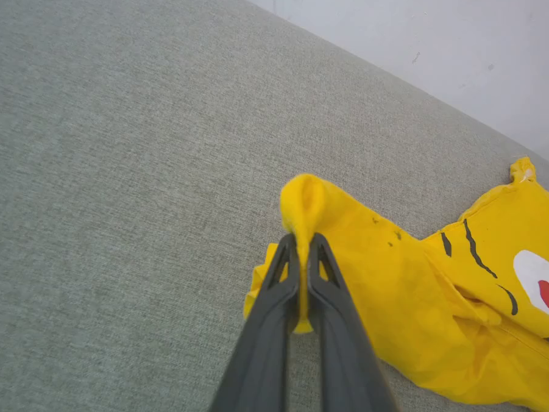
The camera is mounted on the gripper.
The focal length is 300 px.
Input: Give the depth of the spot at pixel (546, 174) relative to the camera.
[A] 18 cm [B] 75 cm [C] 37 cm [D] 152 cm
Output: C
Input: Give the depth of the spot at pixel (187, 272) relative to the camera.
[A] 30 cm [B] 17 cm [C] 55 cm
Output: B
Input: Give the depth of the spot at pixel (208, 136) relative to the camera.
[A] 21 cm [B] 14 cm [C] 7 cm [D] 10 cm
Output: A
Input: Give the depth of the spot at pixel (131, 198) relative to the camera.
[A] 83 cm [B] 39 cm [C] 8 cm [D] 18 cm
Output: D
